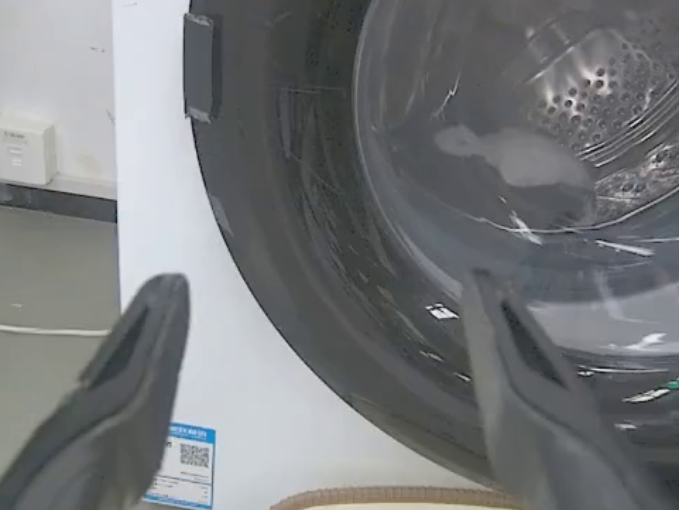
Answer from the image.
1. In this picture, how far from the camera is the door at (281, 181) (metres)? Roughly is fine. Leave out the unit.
0.44
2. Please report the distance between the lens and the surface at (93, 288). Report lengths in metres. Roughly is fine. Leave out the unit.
1.00
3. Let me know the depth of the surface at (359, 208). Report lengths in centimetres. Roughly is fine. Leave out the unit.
46
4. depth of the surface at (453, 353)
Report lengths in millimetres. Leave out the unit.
480
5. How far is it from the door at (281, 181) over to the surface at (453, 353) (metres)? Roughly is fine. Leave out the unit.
0.17
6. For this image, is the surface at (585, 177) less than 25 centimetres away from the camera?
No
